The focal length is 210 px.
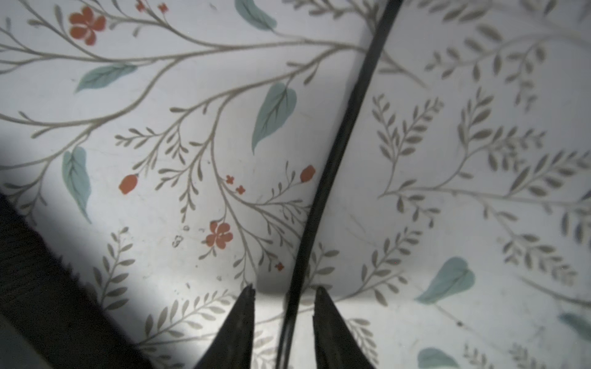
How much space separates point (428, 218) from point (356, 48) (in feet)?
0.279

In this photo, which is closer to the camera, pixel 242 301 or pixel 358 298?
pixel 242 301

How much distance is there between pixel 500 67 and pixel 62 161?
0.212 metres

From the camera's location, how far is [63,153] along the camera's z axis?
3.77 inches

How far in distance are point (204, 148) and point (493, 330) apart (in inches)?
6.72

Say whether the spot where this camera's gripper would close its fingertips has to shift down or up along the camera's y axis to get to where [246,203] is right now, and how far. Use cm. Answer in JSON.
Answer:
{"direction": "up", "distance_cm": 4.0}

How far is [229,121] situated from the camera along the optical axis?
0.319ft

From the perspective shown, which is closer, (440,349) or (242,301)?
(242,301)

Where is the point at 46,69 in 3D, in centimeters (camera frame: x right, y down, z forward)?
(-10.8, -4.7, 9.3)

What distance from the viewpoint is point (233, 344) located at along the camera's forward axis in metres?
0.063

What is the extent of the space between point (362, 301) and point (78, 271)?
0.456 feet

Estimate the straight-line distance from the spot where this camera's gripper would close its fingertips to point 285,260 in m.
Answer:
0.015

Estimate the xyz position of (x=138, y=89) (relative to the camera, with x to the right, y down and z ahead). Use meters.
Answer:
(-0.067, -0.039, 0.095)

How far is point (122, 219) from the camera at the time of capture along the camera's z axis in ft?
0.322

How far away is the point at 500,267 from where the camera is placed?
0.106 meters

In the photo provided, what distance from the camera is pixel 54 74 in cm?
9.4

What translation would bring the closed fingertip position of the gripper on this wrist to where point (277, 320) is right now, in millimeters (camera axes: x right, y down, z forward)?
(-3, 16, 9)

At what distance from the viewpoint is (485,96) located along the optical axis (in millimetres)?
101

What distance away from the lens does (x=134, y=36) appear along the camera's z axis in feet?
0.308

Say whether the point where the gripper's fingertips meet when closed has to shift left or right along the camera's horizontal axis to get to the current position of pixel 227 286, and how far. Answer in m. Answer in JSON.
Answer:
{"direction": "left", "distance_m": 0.027}

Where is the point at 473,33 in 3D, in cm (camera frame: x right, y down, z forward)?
(9.0, -6.5, 9.9)

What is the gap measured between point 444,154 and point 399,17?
0.212ft

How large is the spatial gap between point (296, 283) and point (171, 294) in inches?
2.39

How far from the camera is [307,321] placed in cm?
10.4
